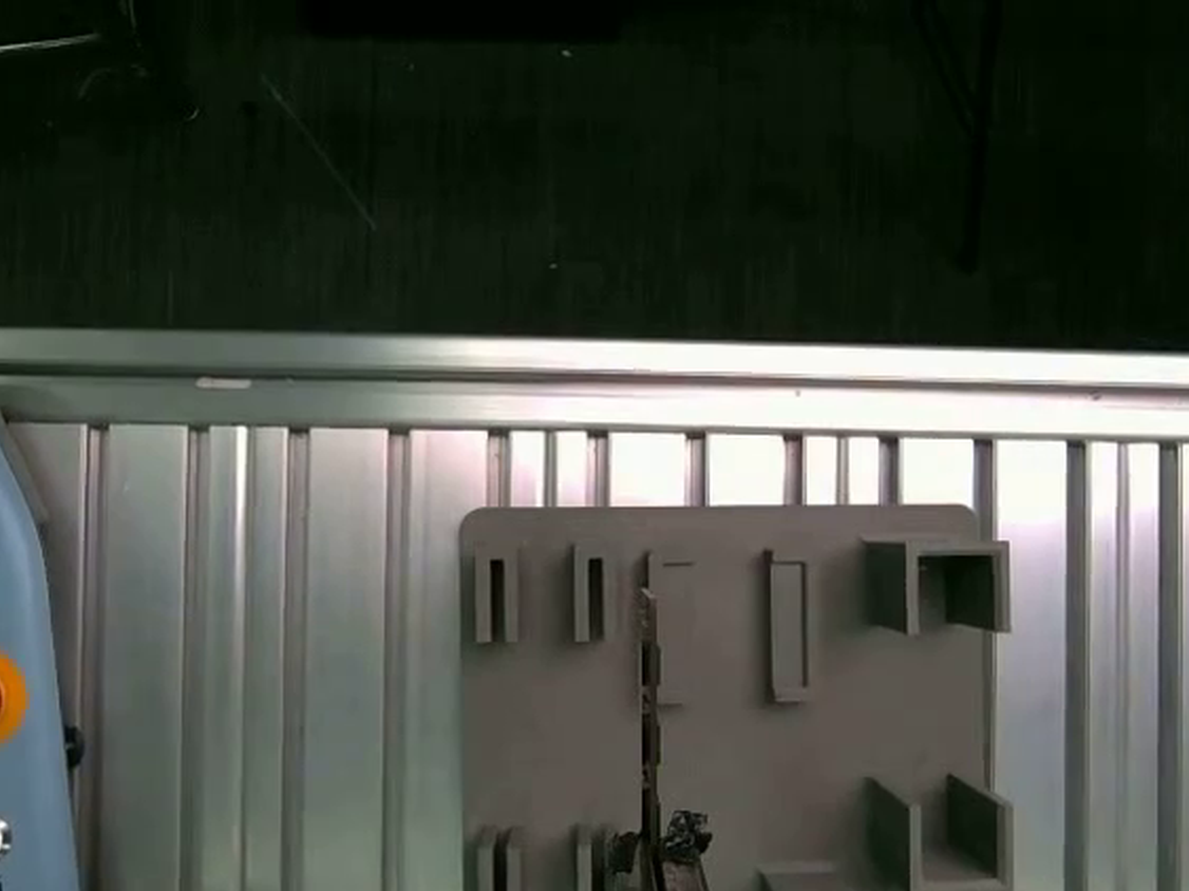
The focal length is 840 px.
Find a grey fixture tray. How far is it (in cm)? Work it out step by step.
Location: (826, 687)
Endpoints: (465, 735), (989, 735)
Size in pixels = 989 - 465 = 524 px
Physical size: about 20.9 cm
Depth = focal length * physical size / size in pixels = 840 * 20.9 / 524 = 33.5 cm
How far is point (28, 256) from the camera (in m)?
1.12
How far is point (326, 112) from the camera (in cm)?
113.6
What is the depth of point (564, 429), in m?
0.34
